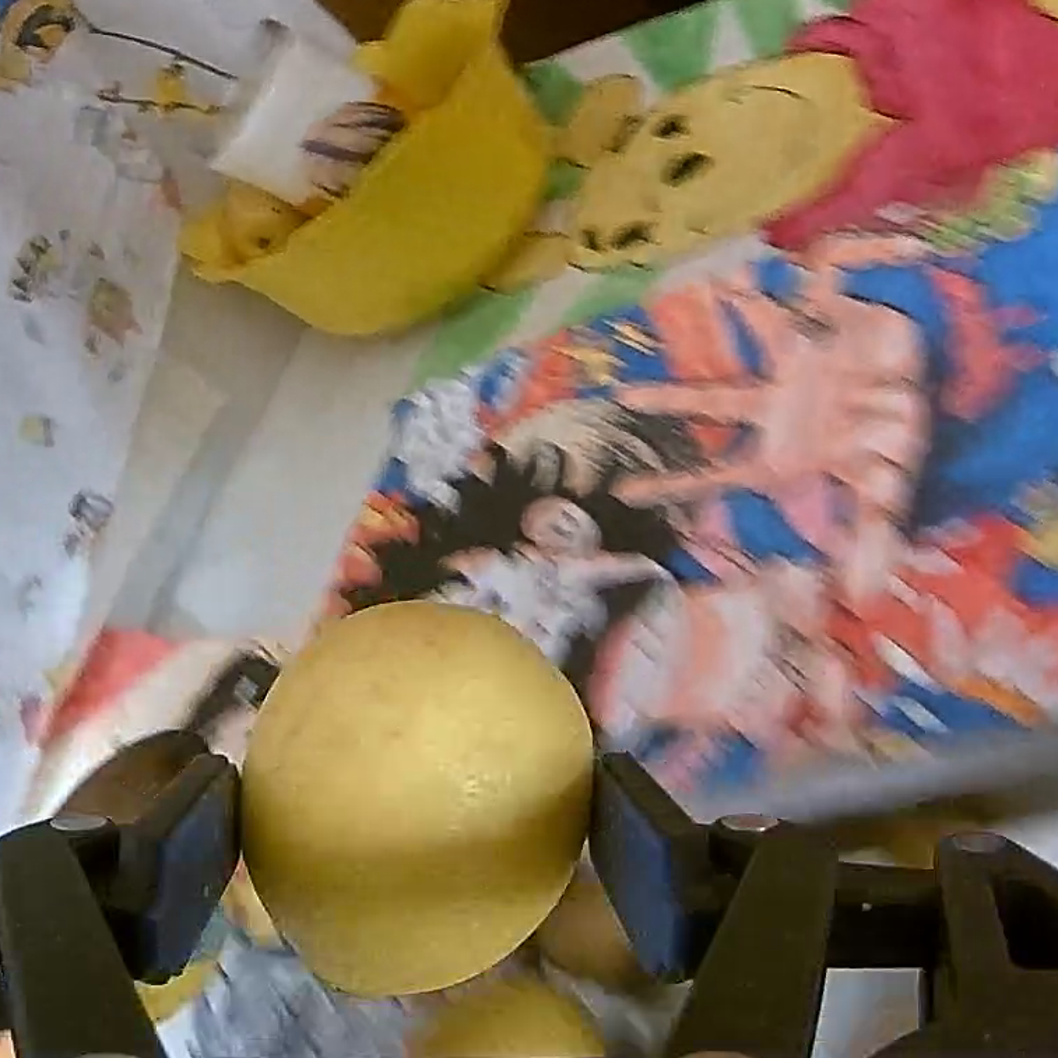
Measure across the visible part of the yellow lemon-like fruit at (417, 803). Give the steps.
Real size ~ 5.2 cm
Edge pixels: (417, 601), (417, 993)
Size in pixels = 993 - 601 = 392 px
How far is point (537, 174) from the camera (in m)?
0.503
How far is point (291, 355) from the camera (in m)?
0.626
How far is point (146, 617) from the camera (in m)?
0.549
